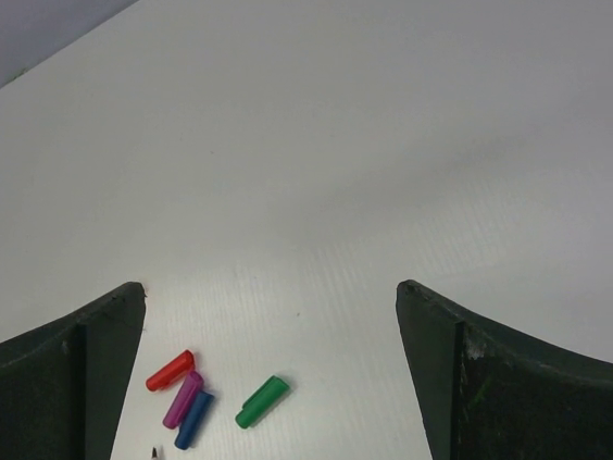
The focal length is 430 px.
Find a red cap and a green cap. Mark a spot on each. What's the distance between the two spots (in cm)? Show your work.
Red cap: pixel (170, 371), depth ≈ 31.2 cm
Green cap: pixel (262, 400), depth ≈ 27.6 cm
Difference across the image ≈ 6.9 cm
Depth difference = 31.2 − 27.6 = 3.6 cm
Distance = √(difference across the image² + depth difference²) = √(6.9² + 3.6²) = 7.8 cm
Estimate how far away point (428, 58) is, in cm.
31.0
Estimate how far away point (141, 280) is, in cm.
36.0
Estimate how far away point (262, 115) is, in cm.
35.9
